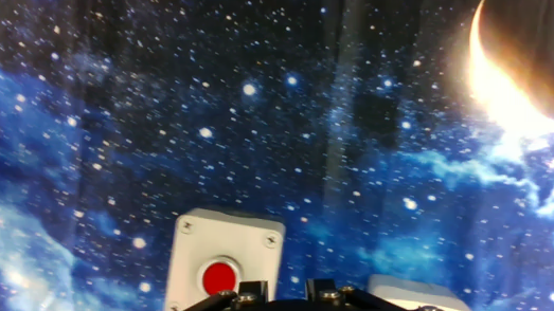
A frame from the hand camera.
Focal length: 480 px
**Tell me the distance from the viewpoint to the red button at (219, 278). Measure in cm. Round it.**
The camera is 33 cm from the red button at (219, 278).

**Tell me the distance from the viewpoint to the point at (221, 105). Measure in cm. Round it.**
The camera is 42 cm from the point at (221, 105).

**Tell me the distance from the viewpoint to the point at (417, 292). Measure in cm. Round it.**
The camera is 37 cm from the point at (417, 292).

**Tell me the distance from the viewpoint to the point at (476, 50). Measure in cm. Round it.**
The camera is 40 cm from the point at (476, 50).

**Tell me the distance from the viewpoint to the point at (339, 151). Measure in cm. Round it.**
The camera is 41 cm from the point at (339, 151).

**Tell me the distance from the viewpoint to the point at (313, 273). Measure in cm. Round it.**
The camera is 42 cm from the point at (313, 273).

